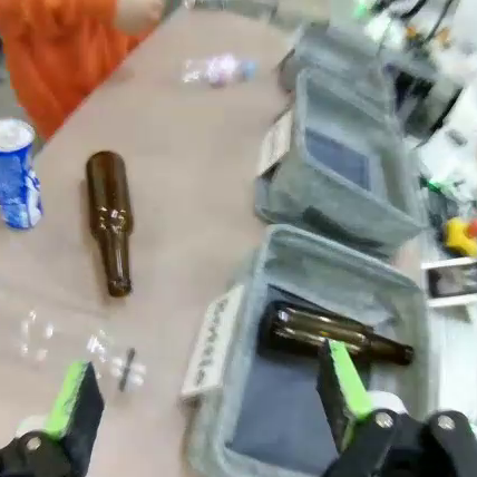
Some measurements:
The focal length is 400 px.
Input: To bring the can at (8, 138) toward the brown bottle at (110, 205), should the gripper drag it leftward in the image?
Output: no
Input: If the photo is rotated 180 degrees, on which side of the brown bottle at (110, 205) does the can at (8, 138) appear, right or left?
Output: right
